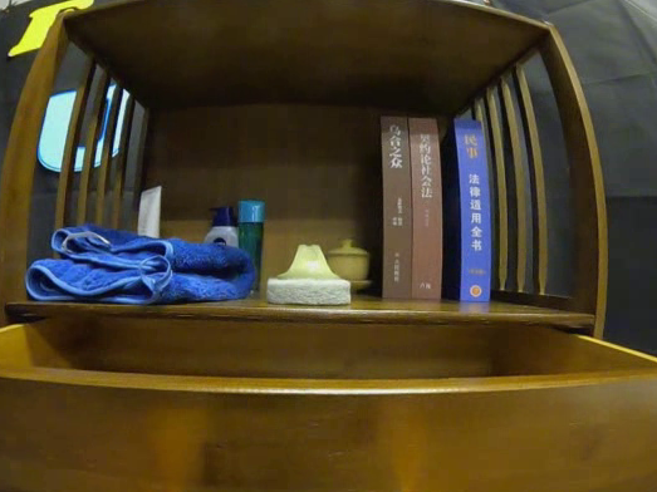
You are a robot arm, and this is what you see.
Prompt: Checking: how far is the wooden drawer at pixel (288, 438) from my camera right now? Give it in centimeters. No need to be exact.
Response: about 13 cm

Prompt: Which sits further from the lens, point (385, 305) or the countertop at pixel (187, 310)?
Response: point (385, 305)

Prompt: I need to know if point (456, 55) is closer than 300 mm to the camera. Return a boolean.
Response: false

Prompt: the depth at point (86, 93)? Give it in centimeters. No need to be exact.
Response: about 43 cm

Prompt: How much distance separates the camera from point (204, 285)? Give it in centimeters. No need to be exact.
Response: about 35 cm

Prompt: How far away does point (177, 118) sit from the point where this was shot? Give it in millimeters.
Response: about 683 mm

